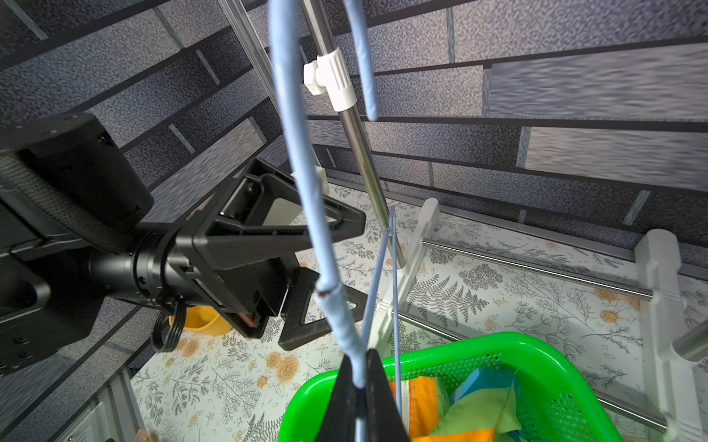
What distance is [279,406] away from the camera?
0.45 meters

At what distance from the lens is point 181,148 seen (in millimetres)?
593

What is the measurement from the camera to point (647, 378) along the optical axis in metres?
0.32

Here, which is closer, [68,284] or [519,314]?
[68,284]

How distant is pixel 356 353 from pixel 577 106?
47.2 cm

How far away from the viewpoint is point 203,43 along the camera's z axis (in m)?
0.57

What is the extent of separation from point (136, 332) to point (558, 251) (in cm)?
96.7

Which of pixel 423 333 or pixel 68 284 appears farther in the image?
pixel 423 333

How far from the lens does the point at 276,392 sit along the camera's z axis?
0.47 meters

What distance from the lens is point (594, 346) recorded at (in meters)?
0.36

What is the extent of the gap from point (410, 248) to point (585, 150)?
1.054ft

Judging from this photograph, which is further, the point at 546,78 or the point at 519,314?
the point at 519,314

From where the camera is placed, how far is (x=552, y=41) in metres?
0.33

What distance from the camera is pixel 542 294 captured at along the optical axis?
1.394 ft

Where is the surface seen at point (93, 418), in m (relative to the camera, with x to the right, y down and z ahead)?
(-0.597, 0.412, 0.558)

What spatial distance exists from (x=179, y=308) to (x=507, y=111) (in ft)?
1.67

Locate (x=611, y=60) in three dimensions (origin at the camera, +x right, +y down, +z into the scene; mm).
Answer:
(320, -191, 311)
